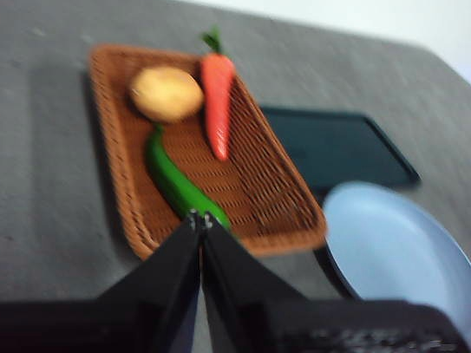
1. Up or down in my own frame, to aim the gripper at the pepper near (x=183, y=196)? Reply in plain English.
For pointing at the pepper near (x=183, y=196), the required vertical shift in the gripper frame is down.
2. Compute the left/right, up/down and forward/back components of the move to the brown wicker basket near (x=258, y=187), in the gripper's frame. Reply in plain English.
The fingertips will meet the brown wicker basket near (x=258, y=187) after a gripper-frame move of 2.4 inches right, 4.7 inches down and 10.9 inches forward.
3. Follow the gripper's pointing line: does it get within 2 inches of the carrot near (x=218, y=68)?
yes
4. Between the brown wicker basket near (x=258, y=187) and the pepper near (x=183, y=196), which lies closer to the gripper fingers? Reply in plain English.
Relative to the fingertips, the closer of the brown wicker basket near (x=258, y=187) and the pepper near (x=183, y=196) is the pepper.
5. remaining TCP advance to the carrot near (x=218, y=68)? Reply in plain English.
Depth-wise, along the approach, the carrot near (x=218, y=68) lies in front of the fingers by 15.1 inches.
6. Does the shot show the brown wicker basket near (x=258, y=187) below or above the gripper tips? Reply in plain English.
In the shot, the brown wicker basket near (x=258, y=187) is above the gripper tips.
